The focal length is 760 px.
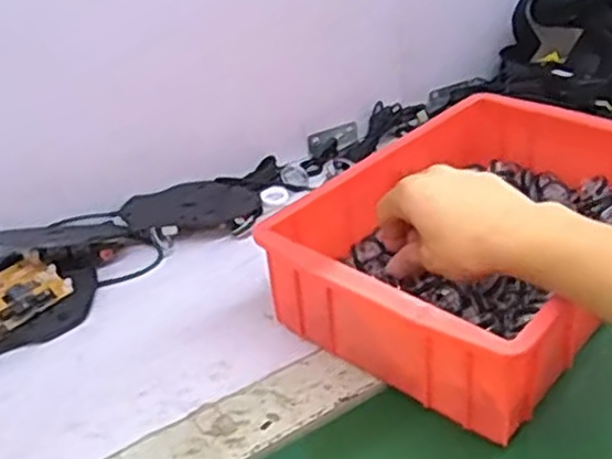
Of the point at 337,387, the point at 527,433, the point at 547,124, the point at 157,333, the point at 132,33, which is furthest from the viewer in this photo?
the point at 132,33

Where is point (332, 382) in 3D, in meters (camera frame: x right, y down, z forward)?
(0.018, 0.098, 0.499)

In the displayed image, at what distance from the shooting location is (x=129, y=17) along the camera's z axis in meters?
0.699

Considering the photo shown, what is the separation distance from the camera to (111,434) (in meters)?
0.478

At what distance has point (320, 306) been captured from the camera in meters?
0.494

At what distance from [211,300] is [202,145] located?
8.21 inches

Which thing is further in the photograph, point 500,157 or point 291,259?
point 500,157

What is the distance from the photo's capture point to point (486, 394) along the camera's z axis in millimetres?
425

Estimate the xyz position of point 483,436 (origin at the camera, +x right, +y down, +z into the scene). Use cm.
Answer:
(10.5, 12.1, 44.5)

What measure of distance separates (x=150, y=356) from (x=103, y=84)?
283 millimetres

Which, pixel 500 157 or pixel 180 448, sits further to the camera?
pixel 500 157

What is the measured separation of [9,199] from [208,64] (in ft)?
0.702

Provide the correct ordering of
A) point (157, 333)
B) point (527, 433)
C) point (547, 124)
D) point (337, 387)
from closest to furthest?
point (527, 433) < point (337, 387) < point (157, 333) < point (547, 124)

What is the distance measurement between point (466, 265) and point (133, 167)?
36.8cm

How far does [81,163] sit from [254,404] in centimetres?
31.0

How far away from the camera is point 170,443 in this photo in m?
0.469

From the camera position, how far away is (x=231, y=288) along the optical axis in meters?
0.592

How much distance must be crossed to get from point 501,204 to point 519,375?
10.2 cm

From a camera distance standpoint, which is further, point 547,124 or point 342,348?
point 547,124

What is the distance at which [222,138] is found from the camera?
74.7 cm

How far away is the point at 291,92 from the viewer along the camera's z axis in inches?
29.75

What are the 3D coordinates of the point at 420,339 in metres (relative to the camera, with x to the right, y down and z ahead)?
(0.067, 0.063, 0.439)

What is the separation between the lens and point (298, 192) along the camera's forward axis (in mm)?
696
